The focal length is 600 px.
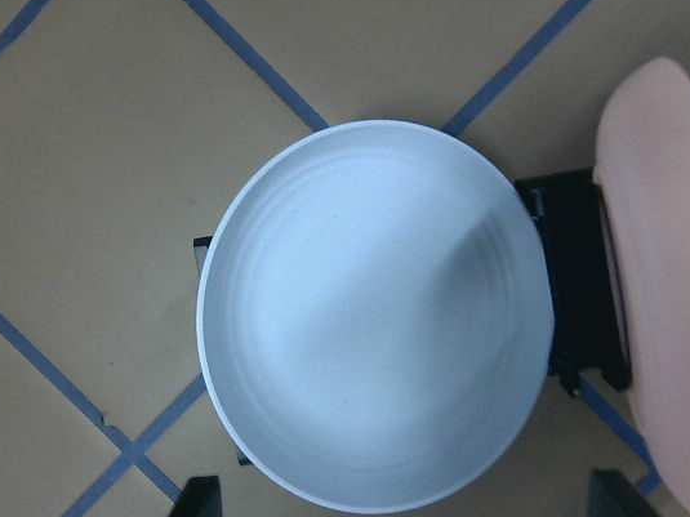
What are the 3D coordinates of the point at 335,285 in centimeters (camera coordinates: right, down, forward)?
(-0.5, 1.5, 33.7)

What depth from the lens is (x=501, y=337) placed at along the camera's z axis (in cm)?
33.3

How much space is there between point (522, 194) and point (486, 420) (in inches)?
4.94

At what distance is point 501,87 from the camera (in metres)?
0.357

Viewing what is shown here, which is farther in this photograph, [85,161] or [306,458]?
[85,161]

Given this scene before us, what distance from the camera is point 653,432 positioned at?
0.224 metres

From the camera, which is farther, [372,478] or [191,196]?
[191,196]

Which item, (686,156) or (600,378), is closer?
(686,156)

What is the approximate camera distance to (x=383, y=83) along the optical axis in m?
0.364

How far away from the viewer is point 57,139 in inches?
14.90

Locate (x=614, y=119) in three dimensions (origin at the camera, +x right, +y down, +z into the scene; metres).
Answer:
(0.104, -0.054, 0.230)

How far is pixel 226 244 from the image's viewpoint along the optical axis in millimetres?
303

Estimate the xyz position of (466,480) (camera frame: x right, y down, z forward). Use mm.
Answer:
(63, 116, 309)

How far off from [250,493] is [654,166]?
0.312 metres

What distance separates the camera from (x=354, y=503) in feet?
0.987

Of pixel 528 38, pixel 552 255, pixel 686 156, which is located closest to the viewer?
pixel 686 156

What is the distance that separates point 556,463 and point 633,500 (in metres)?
0.274

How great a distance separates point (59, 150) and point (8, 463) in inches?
8.25

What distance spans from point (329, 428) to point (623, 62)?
0.892 ft

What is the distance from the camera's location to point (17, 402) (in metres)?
0.393

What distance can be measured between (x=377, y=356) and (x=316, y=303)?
0.047 meters

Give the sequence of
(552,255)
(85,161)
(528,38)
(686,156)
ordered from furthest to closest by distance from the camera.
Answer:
(85,161) → (528,38) → (552,255) → (686,156)

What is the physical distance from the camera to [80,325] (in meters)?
0.387
